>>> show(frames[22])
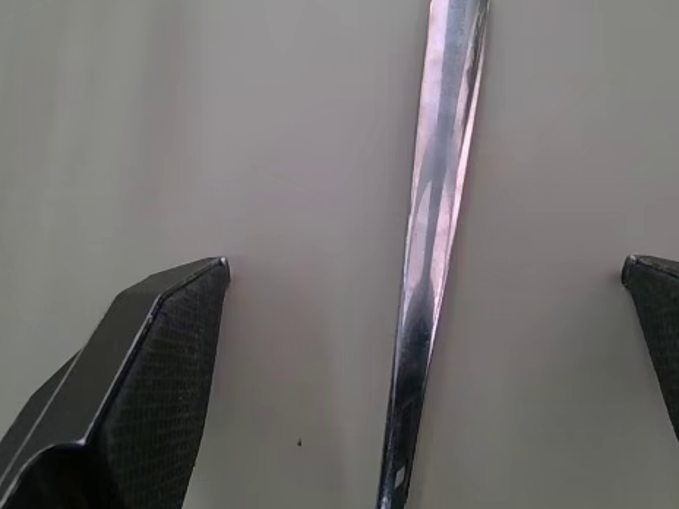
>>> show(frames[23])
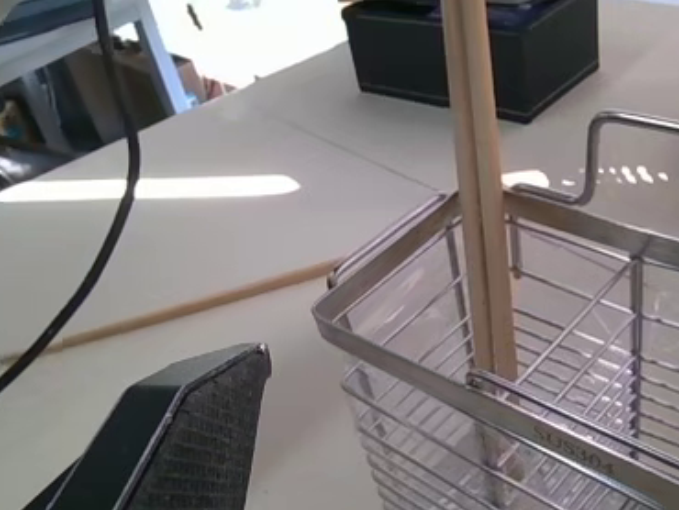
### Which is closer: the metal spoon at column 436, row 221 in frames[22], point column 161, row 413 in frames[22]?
point column 161, row 413 in frames[22]

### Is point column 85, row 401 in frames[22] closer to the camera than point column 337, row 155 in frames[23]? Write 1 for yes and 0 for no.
1

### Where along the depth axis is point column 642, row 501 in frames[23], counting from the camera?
154 mm

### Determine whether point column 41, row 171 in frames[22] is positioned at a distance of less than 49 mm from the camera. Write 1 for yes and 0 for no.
0

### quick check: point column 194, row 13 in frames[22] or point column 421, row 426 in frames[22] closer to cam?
point column 421, row 426 in frames[22]

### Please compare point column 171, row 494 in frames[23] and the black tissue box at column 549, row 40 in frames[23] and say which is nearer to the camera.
point column 171, row 494 in frames[23]

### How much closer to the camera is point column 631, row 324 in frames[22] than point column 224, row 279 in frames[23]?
403 mm

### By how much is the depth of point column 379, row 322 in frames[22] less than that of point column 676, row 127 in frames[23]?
101 mm

